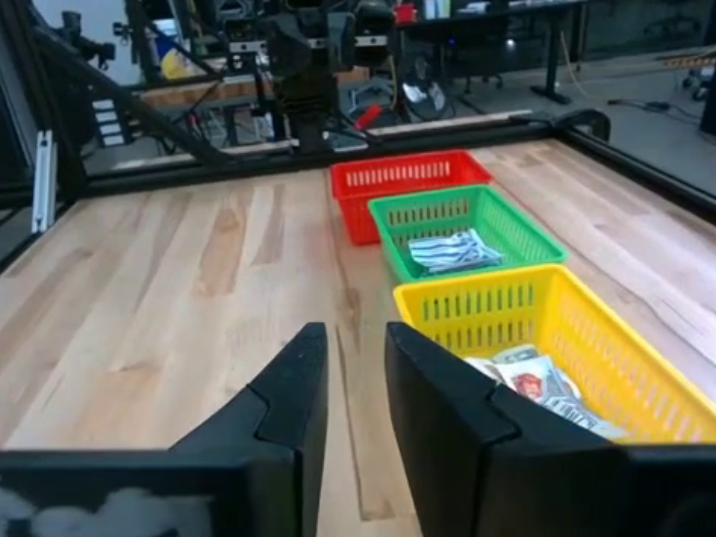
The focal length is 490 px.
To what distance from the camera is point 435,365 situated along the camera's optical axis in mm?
84

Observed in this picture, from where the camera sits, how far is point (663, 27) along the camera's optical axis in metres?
4.145

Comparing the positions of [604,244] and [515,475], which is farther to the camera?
[604,244]

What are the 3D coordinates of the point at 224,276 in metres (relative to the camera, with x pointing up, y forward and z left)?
(-0.007, 0.471, 0.130)

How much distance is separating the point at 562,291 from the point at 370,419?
0.480ft

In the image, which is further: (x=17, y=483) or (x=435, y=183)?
(x=435, y=183)

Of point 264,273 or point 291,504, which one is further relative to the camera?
point 264,273

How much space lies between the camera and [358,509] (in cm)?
24.8

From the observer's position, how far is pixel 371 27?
0.550 meters

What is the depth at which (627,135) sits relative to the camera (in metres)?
3.255

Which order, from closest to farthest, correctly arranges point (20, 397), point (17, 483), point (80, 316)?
point (17, 483) → point (20, 397) → point (80, 316)

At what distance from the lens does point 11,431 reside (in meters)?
0.308

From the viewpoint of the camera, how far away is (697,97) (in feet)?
12.072

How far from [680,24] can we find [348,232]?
191.64 inches

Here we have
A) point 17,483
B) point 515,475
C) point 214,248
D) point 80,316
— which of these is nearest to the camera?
point 17,483

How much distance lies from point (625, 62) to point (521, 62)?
0.967 metres

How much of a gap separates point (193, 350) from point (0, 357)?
0.546ft

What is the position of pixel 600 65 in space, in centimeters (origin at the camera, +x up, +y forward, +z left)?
(168.4, 421.9, -200.0)

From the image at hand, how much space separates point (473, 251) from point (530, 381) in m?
0.157

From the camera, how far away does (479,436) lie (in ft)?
0.204

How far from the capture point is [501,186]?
0.608 meters

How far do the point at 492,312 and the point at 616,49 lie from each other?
4.730 meters

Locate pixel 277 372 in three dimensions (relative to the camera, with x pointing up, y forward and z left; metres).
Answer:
(-0.017, 0.079, 0.013)
